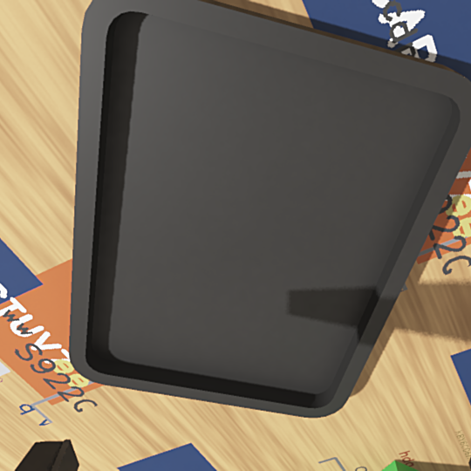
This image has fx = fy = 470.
Question: What advance is still needed to bring the fingertips level with the point at x=209, y=166?
A. 0.039 m
B. 0.110 m
C. 0.065 m
Answer: C

Question: What advance is still needed to bring the fingertips level with the tray located at x=249, y=201?
A. 0.105 m
B. 0.065 m
C. 0.170 m
D. 0.040 m
Answer: B

Question: What advance is still needed to bring the fingertips level with the point at x=78, y=148?
A. 0.058 m
B. 0.095 m
Answer: A

Question: Camera view: the point at x=209, y=166 left or right of the gripper?
A. right
B. left
Answer: B

Question: What's the lateral misalignment of the tray located at x=249, y=201 relative to the jaws? Report lengths in m.
Answer: 0.008 m to the left

Question: Tell me the horizontal and vertical moves to align the end effector with the point at x=78, y=148.
A. 0.057 m to the left / 0.057 m down
B. 0.057 m to the right / 0.057 m down
C. 0.057 m to the right / 0.057 m up
D. 0.057 m to the left / 0.057 m up
Answer: D

